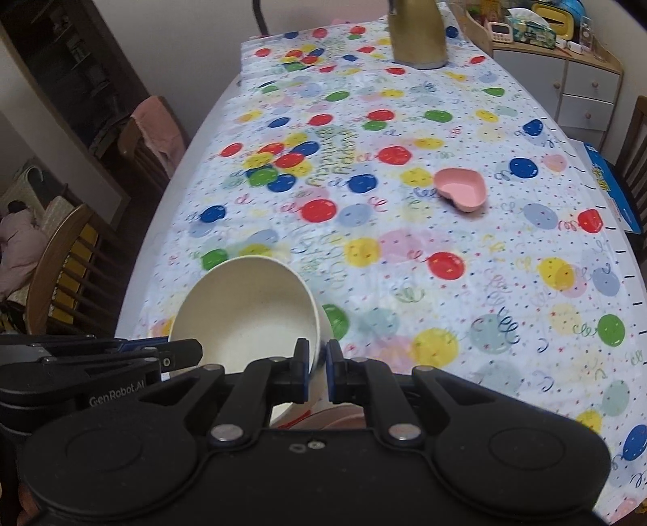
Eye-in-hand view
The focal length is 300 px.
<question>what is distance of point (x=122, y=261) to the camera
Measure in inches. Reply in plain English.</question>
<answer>The distance from the camera to point (x=122, y=261) is 61.8 in.</answer>
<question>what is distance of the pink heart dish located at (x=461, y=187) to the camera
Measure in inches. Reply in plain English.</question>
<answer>The distance from the camera to the pink heart dish located at (x=461, y=187) is 14.3 in.</answer>
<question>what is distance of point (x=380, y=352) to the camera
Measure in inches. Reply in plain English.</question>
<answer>The distance from the camera to point (x=380, y=352) is 11.4 in.</answer>
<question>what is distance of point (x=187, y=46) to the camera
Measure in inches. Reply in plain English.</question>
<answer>The distance from the camera to point (x=187, y=46) is 33.0 in.</answer>
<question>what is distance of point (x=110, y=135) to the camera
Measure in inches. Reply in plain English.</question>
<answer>The distance from the camera to point (x=110, y=135) is 99.2 in.</answer>
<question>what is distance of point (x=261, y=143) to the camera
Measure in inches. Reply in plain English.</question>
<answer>The distance from the camera to point (x=261, y=143) is 21.0 in.</answer>
